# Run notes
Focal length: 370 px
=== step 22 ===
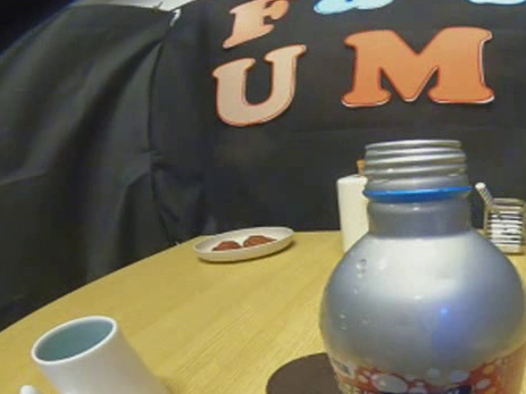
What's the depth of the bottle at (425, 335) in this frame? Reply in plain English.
It's roughly 7.6cm from the lens.

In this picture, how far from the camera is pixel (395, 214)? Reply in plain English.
It's about 9.1cm away.

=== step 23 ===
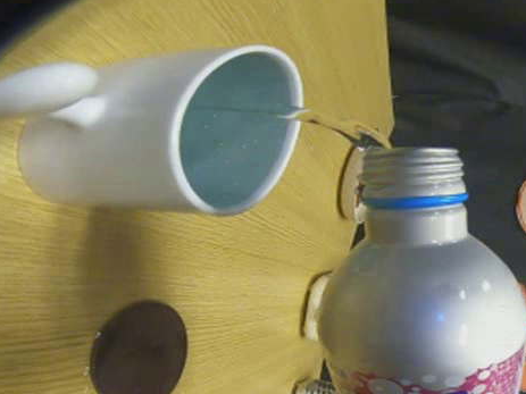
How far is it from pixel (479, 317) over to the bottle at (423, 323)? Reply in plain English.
The distance is about 1.4cm.

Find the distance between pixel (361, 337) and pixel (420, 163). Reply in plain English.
5.2cm

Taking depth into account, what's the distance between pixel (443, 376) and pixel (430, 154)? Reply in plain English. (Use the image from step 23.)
It comes to 6.4cm.

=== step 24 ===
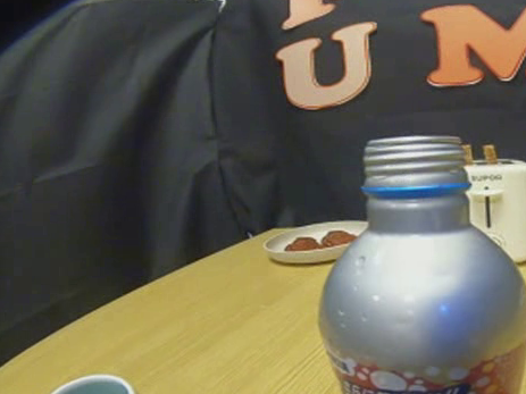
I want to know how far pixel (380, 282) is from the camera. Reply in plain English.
8.9cm, roughly.

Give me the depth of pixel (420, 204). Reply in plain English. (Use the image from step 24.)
8.9cm.

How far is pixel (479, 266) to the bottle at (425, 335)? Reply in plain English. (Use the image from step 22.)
About 2.6cm apart.

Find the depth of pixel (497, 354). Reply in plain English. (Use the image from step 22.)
The camera is 7.2cm from pixel (497, 354).

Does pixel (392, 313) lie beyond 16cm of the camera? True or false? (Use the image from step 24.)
False.

